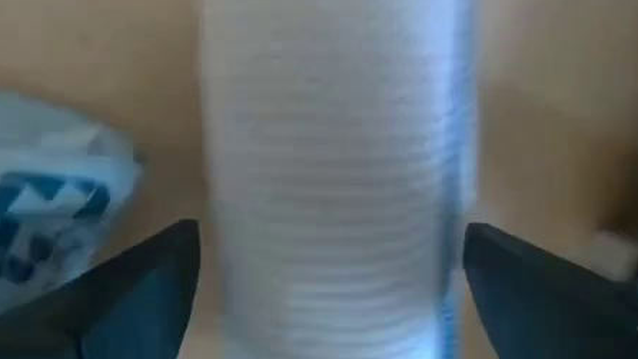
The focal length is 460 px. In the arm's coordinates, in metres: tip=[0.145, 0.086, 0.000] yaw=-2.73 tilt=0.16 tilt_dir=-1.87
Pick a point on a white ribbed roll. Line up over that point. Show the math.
White ribbed roll: at (335, 160)
Where the gripper would land: (336, 238)
Offset right in the picture ≈ -0.004 m
Offset up in the picture ≈ 0.021 m
Picture right, in the arm's axes = (cos(yaw), sin(yaw)) = (cos(-2.73), sin(-2.73)) = (-0.916, -0.400)
Picture up, in the arm's axes = (-sin(yaw), cos(yaw)) = (0.400, -0.916)
Move = offset right · picture right + offset up · picture up = -0.004 · (-0.916, -0.400) + 0.021 · (0.400, -0.916) = (0.012, -0.018) m
New position = tip + move = (0.145, 0.086) + (0.012, -0.018) = (0.157, 0.068) m
Distance to move = √(0.012² + (-0.018)²) = 0.022 m
Lined up already (within 0.02 m)? 0.022 ≥ 0.02, so no
